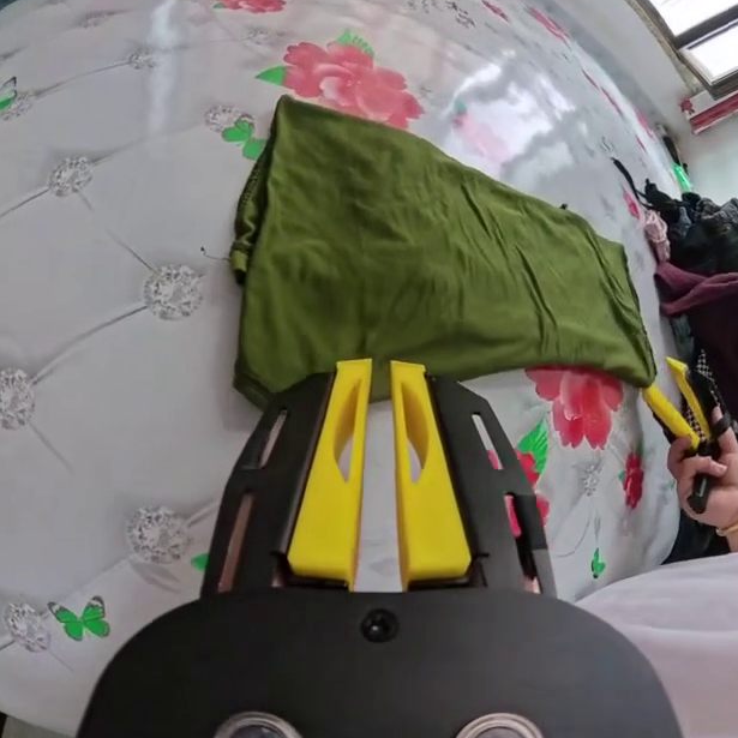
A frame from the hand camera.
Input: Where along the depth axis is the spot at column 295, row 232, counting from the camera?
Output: 21.5 cm
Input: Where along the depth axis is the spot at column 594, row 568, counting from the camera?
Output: 30.3 cm
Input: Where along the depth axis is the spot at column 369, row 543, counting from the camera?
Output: 21.3 cm
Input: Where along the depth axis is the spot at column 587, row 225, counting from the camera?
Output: 38.3 cm
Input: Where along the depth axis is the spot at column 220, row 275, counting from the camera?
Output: 19.8 cm
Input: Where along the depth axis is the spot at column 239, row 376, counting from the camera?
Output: 19.1 cm
